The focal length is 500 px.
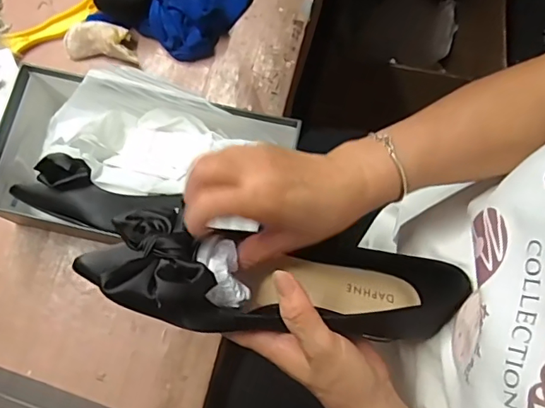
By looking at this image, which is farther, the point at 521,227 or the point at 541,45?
the point at 541,45

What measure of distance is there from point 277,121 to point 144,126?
5.85 inches

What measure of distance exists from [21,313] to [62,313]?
44 mm

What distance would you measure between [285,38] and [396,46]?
0.771 metres

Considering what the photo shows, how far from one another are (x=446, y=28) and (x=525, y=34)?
0.426m

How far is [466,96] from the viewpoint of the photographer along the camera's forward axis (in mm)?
388

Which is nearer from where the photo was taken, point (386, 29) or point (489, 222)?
point (489, 222)

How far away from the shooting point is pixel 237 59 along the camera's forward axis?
607 mm

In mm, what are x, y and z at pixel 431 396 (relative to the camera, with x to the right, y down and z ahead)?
(116, 141, 372)

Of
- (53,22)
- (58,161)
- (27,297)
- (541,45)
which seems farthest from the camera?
(541,45)

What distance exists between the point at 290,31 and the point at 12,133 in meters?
0.344

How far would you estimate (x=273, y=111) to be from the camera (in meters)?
0.602

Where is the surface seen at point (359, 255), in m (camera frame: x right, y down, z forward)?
(0.067, 0.040, 0.395)

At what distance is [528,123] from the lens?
1.218 feet

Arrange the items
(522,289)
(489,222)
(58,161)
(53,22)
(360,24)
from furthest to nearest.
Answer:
1. (360,24)
2. (53,22)
3. (58,161)
4. (489,222)
5. (522,289)

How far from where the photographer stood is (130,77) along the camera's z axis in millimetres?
497

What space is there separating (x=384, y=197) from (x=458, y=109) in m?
0.088

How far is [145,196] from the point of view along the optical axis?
19.20 inches

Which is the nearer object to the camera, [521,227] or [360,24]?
[521,227]

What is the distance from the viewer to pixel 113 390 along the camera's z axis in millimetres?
520

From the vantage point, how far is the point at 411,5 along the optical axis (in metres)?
1.253

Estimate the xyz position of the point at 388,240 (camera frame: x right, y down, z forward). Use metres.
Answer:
(0.112, 0.036, 0.490)

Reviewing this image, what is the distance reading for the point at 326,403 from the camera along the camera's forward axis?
0.350 metres
